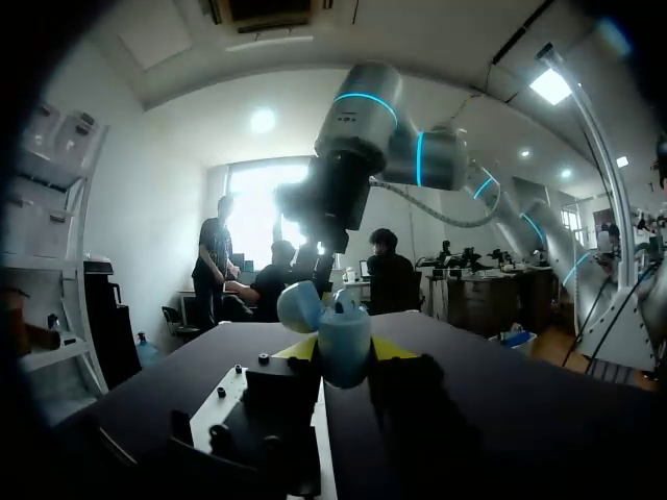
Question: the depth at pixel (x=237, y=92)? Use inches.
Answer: 57.0 inches

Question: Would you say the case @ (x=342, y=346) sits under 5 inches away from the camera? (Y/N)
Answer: Y

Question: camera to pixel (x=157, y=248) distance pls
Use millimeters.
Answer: 1590 millimeters

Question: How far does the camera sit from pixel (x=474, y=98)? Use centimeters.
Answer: 162.3 centimeters

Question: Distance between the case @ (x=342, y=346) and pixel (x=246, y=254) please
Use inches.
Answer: 111.7 inches

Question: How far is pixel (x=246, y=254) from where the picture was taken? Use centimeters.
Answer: 264.6 centimeters

